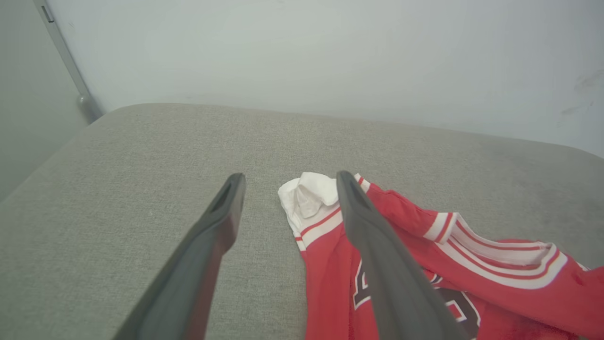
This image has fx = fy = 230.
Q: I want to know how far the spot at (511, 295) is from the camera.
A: 193 millimeters.
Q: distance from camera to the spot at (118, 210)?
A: 252 millimeters.
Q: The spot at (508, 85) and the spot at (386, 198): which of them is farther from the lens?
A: The spot at (508, 85).
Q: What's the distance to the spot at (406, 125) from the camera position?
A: 467 millimeters.
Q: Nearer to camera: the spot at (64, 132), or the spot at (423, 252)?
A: The spot at (423, 252).
